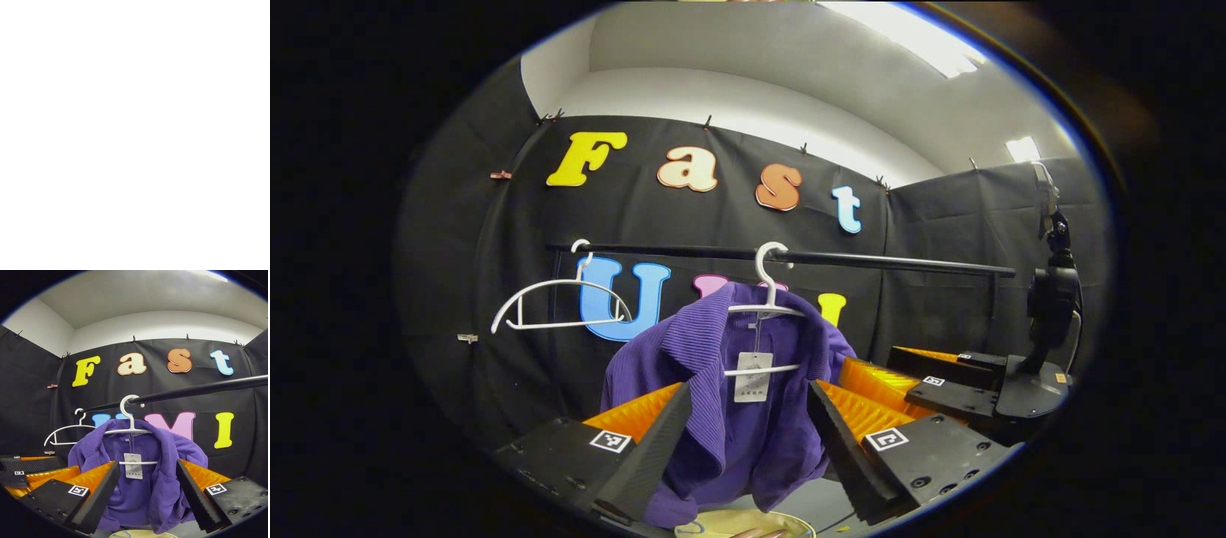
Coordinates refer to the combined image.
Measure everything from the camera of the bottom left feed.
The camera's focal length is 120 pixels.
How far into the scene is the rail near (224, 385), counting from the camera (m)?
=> Approximately 0.135 m
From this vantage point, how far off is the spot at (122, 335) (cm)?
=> Approximately 145.9 cm
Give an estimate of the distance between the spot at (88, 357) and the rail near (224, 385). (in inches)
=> Approximately 44.4 in
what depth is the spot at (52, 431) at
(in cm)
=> Approximately 86.3 cm
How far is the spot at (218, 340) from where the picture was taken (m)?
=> Approximately 0.850 m
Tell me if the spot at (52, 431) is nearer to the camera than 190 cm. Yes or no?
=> Yes
